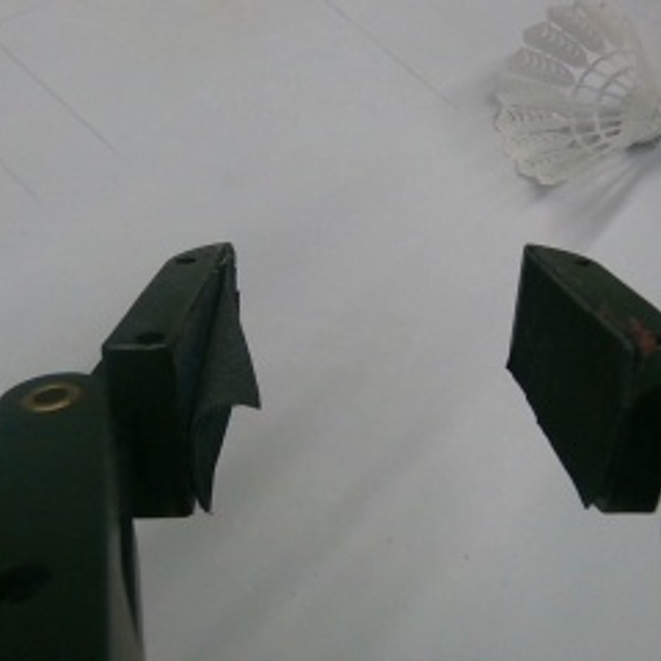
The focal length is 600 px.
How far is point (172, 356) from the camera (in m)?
0.077
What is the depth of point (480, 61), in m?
0.263
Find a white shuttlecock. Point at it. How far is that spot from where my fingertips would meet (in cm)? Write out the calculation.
Where the fingertips would meet: pixel (374, 305), depth: about 10.8 cm
White shuttlecock: pixel (588, 100), depth: about 25.3 cm
Forward = object depth - fingertip depth = 25.3 - 10.8 = 14.5 cm
Right of the fingertips: about 9.7 cm
Down from the fingertips: about -9.3 cm
Distance = sqrt(forward^2 + right^2 + down^2) = sqrt(14.5^2 + 9.7^2 + (-9.3)^2) = 19.8 cm
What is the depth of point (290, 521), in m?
0.168
